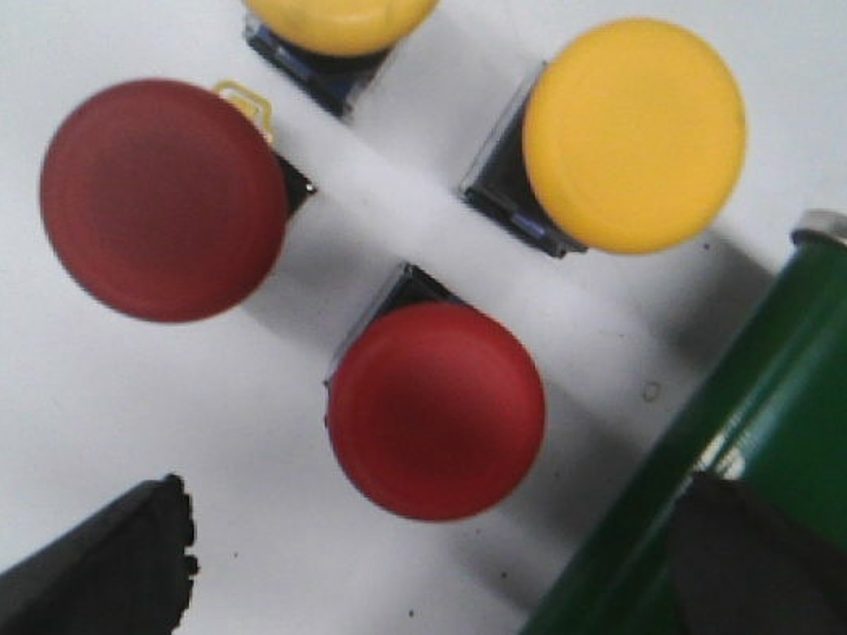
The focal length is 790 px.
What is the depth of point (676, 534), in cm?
11.9
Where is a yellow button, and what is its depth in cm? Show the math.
Location: (634, 118)
Endpoints: (524, 136), (745, 136)
Apparent span = 745 − 524 = 221 px
True span ≈ 3.8 cm
Depth = focal length × true span ÷ apparent span = 790 × 3.8 ÷ 221 = 13.6 cm
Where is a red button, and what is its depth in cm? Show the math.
Location: (164, 201)
Endpoints: (41, 201), (285, 201)
Apparent span = 285 − 41 = 244 px
True span ≈ 3.8 cm
Depth = focal length × true span ÷ apparent span = 790 × 3.8 ÷ 244 = 12.3 cm
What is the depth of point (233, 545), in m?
0.216
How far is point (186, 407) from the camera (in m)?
0.209
